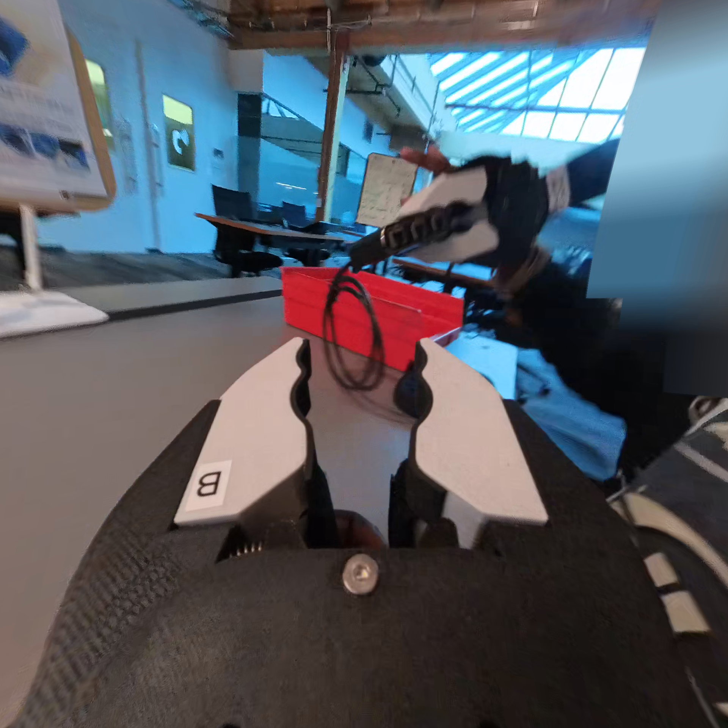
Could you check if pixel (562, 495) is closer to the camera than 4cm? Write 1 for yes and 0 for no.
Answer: 0
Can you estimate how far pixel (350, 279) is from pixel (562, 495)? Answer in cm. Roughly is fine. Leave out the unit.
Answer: 39
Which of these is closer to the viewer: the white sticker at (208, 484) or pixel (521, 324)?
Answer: white sticker at (208, 484)
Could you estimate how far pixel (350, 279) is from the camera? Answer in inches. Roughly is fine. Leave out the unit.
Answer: 17
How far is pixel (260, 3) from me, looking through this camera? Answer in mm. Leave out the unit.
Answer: 4020
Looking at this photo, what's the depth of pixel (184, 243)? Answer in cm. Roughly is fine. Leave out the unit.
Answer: 485
